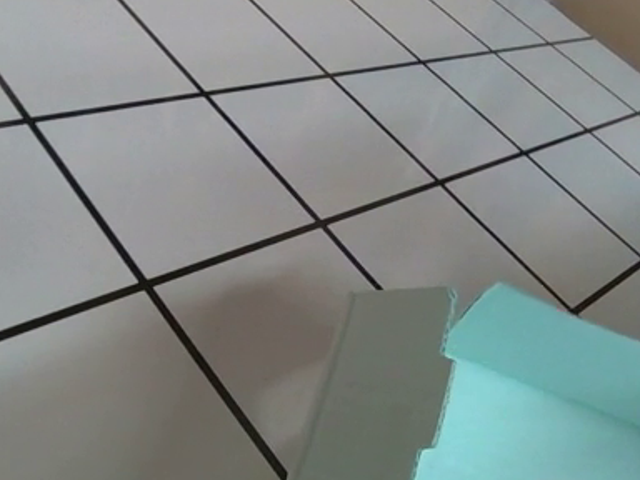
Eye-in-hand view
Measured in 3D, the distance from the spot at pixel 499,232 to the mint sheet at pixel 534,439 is 17.8cm.
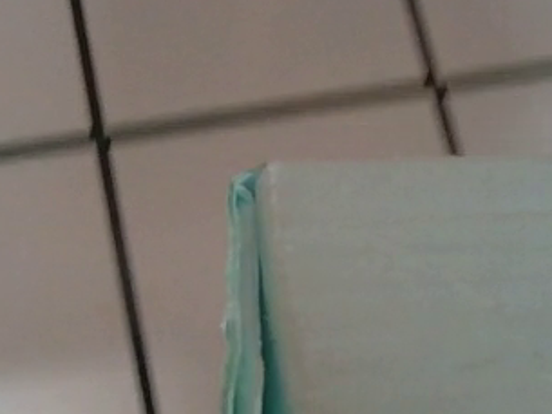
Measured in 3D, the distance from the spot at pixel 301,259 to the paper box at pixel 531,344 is 2.0cm.
